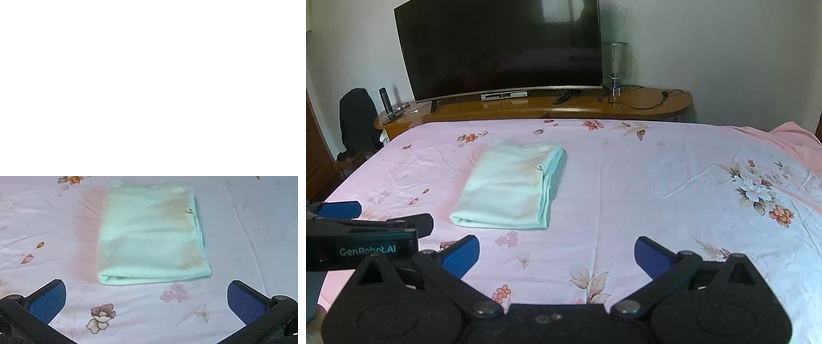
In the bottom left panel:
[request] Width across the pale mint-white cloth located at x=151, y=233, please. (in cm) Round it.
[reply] About 18 cm across.
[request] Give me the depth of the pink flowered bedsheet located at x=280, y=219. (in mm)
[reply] 492 mm, roughly.
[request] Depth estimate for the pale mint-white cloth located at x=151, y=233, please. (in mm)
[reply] It's 432 mm away.
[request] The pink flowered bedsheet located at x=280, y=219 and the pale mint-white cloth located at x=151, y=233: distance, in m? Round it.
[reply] About 0.29 m apart.
